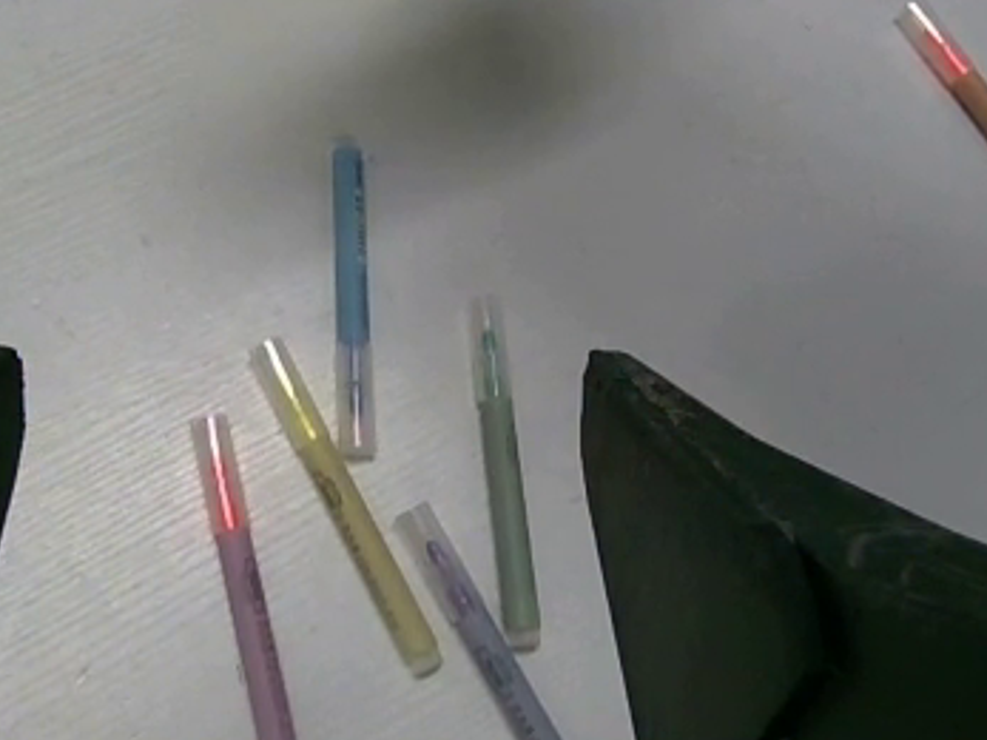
[request] Measuring horizontal pixel position from the image's left edge, is the green pen near [519, 604] nearer to that edge than the yellow pen near [297, 419]?
[reply] No.
[request] Facing the camera, which way do I nudge the yellow pen near [297, 419] so it gets nearer the green pen near [519, 604], my right or left?
[reply] Left.
